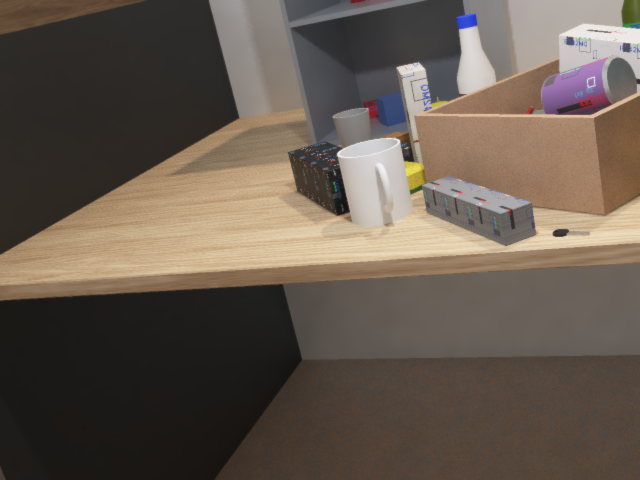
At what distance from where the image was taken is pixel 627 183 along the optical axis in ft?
3.239

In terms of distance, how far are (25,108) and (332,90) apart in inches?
25.20

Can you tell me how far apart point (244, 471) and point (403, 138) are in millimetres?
1009

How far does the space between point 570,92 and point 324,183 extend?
0.375 m

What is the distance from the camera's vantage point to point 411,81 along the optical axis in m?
1.232

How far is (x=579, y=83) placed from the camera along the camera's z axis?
1087mm

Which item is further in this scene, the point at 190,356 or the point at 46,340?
the point at 190,356

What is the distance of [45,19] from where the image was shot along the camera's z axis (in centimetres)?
488.2

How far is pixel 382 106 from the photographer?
1665mm

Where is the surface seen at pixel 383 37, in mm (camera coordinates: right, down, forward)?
(145, -462, 1830)

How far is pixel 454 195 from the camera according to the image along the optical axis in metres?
1.036

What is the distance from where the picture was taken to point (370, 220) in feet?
3.695

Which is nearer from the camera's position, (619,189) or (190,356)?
(619,189)

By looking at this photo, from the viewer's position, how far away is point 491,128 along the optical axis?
3.469 feet

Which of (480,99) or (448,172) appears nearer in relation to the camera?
(448,172)

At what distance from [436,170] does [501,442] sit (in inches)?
37.95

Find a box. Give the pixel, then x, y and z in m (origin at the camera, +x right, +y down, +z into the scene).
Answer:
[480, 210], at (0.196, -0.036, 0.978)

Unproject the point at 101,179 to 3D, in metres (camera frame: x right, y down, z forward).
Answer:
(-0.465, -0.129, 1.707)
